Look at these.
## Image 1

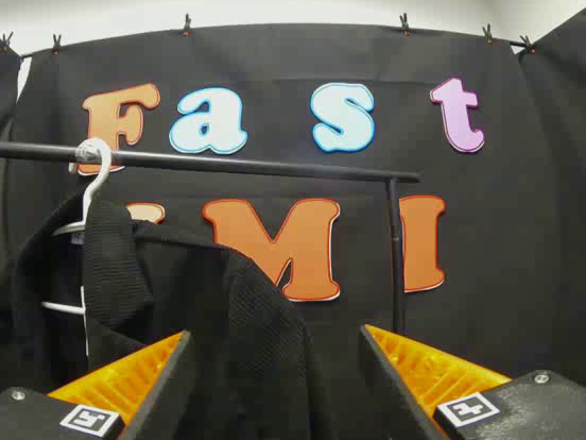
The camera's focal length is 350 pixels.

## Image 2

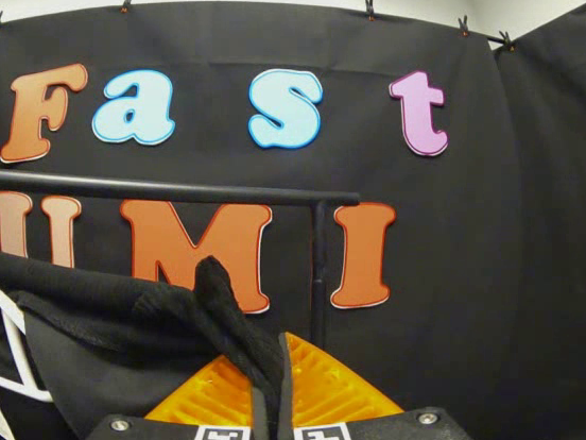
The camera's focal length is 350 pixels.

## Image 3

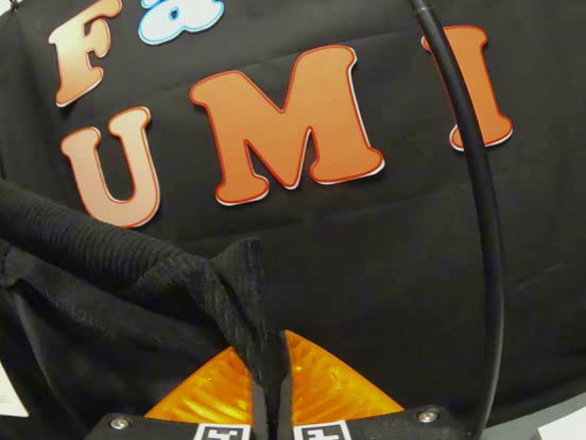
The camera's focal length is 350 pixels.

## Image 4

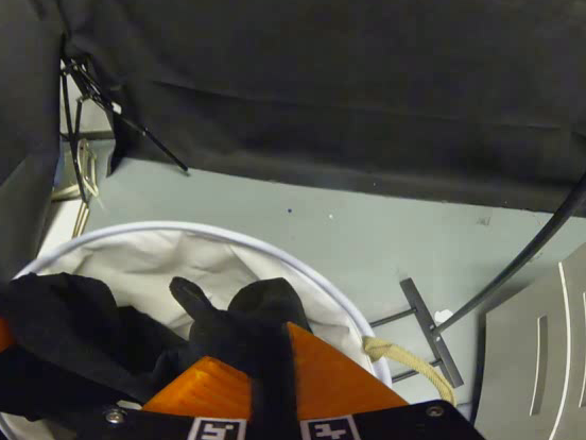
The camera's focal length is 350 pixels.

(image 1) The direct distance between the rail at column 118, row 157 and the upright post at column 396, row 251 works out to four hundred twenty-four millimetres.
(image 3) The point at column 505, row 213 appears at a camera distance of six hundred seventy-nine millimetres.
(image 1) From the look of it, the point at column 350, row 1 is one thousand nine hundred sixty millimetres from the camera.
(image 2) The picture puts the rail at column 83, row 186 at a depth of two hundred sixty-nine millimetres.
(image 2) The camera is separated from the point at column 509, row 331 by nine hundred twenty-five millimetres.
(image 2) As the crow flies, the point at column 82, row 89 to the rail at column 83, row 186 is eight hundred twenty-four millimetres.
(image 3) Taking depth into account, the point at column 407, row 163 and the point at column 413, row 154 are twenty-five millimetres apart.
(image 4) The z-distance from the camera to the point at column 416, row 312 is eight hundred thirty-four millimetres.
